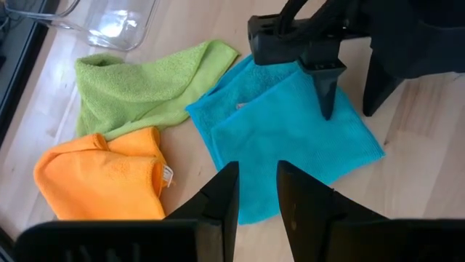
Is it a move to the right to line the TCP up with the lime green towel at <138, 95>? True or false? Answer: False
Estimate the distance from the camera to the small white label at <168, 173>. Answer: Around 28.6 cm
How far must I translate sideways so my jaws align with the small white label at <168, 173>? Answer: Left: 9.1 cm
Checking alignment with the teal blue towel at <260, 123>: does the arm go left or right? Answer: Right
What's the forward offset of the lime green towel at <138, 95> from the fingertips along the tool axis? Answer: Around 21.8 cm
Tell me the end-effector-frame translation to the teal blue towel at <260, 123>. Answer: Right: 1.8 cm; down: 2.3 cm; forward: 15.1 cm
